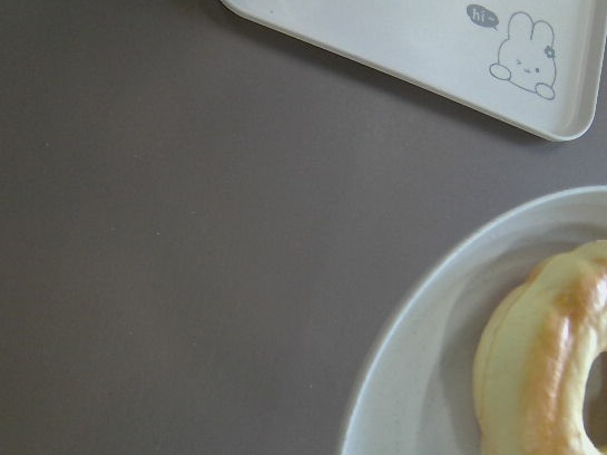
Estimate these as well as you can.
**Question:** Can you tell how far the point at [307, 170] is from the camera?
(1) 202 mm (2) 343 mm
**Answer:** 2

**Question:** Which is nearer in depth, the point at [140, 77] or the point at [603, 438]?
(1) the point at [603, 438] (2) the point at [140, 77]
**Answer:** 1

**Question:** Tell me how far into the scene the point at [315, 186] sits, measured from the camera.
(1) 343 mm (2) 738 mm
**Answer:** 1

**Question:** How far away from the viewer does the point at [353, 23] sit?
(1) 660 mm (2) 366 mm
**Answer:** 2

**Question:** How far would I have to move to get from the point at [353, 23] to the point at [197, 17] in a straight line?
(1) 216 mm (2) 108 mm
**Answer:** 2

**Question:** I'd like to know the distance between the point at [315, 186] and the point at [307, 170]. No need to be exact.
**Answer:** 12 mm

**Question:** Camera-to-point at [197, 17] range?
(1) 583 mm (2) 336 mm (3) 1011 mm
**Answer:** 2

